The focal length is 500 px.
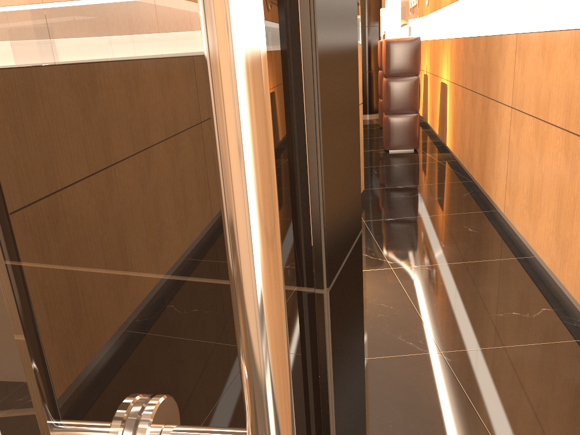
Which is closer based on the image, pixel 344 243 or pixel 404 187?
pixel 344 243

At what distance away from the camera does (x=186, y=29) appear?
0.33 metres

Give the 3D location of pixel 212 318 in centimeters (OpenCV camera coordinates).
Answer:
(-6, 7, 37)

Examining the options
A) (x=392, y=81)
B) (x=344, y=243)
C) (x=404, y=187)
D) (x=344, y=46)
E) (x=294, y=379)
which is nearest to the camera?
(x=294, y=379)

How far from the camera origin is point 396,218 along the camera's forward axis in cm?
436

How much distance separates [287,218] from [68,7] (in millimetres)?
554

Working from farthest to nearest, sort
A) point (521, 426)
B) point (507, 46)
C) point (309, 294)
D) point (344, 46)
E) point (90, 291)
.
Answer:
point (507, 46) → point (521, 426) → point (344, 46) → point (309, 294) → point (90, 291)

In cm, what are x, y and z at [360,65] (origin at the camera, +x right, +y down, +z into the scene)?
(63, -136, 450)

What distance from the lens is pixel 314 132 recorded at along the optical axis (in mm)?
1001

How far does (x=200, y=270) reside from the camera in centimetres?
35

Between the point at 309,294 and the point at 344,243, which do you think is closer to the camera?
the point at 309,294

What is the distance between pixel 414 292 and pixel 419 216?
144cm

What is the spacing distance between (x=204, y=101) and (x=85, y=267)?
7.5 inches

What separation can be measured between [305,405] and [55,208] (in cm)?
80

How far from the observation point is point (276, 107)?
665mm

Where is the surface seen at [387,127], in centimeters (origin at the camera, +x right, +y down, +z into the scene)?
(133, -123, 687)

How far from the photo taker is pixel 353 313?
1399mm

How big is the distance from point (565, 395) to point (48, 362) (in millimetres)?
2386

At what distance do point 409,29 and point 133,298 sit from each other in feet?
22.6

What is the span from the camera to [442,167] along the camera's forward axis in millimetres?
5961

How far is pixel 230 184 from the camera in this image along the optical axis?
201mm

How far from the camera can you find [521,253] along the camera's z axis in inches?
137
